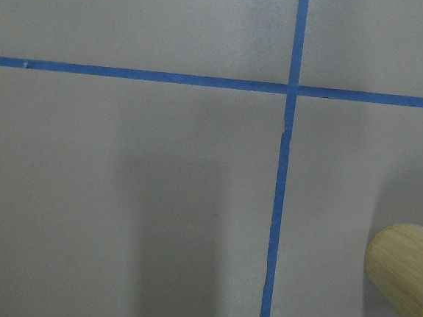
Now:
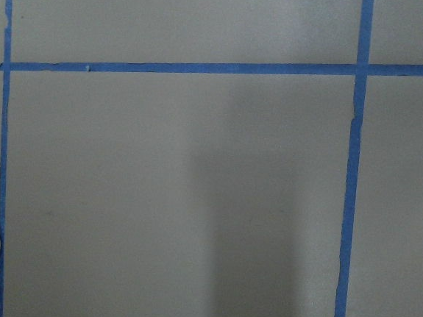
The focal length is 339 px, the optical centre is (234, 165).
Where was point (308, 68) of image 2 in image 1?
[246, 84]
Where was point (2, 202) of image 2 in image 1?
out of view
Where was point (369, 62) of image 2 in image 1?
[299, 83]
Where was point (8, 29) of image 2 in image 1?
out of view
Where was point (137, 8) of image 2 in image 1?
[83, 10]
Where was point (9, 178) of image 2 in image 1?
out of view
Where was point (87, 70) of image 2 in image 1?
[25, 67]
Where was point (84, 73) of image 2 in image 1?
[22, 69]
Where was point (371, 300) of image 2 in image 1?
[293, 297]
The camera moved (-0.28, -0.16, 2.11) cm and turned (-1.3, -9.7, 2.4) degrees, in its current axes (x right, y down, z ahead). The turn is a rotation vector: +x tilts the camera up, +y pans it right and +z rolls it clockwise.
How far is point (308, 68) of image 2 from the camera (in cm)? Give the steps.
Same point in image 1: (246, 84)
Lens distortion: small
Without the rotation = (246, 84) rotated by (1.3, 9.7, -2.4) degrees = (301, 72)
Disparity in x = 301 - 308 = -7 px, too small to triangulate
Estimated depth ≈ 32.3 cm
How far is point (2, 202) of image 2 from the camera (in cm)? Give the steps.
Same point in image 1: out of view, so can't triangulate
Estimated depth ≈ 41.6 cm
